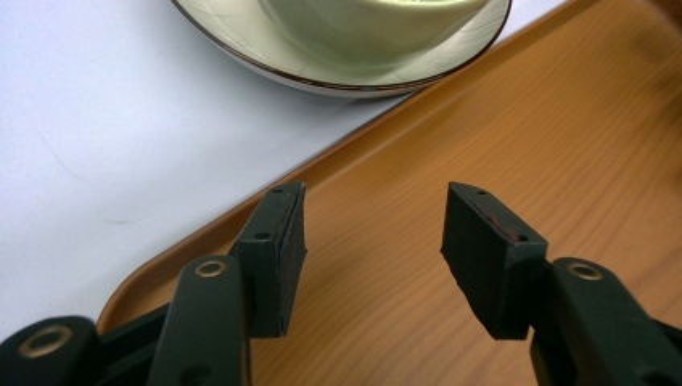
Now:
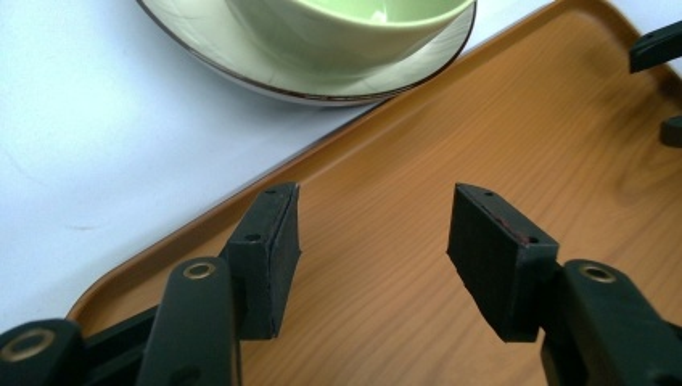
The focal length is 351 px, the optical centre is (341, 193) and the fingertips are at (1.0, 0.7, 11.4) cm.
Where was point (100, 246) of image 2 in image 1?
[138, 241]
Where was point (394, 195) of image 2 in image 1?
[425, 192]
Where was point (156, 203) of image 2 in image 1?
[191, 198]
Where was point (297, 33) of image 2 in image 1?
[325, 19]
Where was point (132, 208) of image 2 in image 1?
[168, 203]
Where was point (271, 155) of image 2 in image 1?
[301, 149]
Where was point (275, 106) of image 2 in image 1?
[306, 101]
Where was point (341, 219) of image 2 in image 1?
[364, 220]
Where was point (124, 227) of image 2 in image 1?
[160, 222]
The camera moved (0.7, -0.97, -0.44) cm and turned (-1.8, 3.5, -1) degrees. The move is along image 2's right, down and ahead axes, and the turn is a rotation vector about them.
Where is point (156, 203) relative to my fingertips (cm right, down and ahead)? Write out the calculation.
Match in image 1: (191, 198)
Lens distortion: small
Without the rotation = (191, 198) rotated by (1.8, -3.5, 1) degrees = (165, 184)
Disparity in y = 184 − 203 = -19 px
Pixels from centre = 184 − 193 = -9 px
Depth = (focal length × move down − pixels from centre × move ahead) / disparity = (351 × (-0.97) − (-9) × (-0.44)) / (-19) = (-340.47 − 3.96) / (-19) = -344.43 / (-19) = 18.1 cm
Right of the camera = (x − centre x) × depth / focal length = (156 − 341) × 18.1 / 351 = -9.5 cm
Down from the camera = (y − centre y) × depth / focal length = (203 − 193) × 18.1 / 351 = 0.5 cm
Offset = (right, down, depth) − fingertips = (-9.5, 0.5, 18.1) − (1.0, 0.7, 11.4) = (-10.5, -0.2, 6.7) cm
If I closed now, would that point be between the fingertips? no
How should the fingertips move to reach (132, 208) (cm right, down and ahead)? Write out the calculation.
Match in image 1: (168, 203)
Lens distortion: small
Without the rotation = (168, 203) rotated by (1.8, -3.5, 1) degrees = (140, 189)
Disparity in y = 189 − 208 = -19 px
Pixels from centre = 189 − 193 = -4 px
Depth = (focal length × move down − pixels from centre × move ahead) / disparity = (351 × (-0.97) − (-4) × (-0.44)) / (-19) = (-340.47 − 1.76) / (-19) = -342.23 / (-19) = 18.0 cm
Right of the camera = (x − centre x) × depth / focal length = (132 − 341) × 18.0 / 351 = -10.7 cm
Down from the camera = (y − centre y) × depth / focal length = (208 − 193) × 18.0 / 351 = 0.8 cm
Offset = (right, down, depth) − fingertips = (-10.7, 0.8, 18.0) − (1.0, 0.7, 11.4) = (-11.7, 0.1, 6.6) cm
If I closed now, would that point be between the fingertips? no
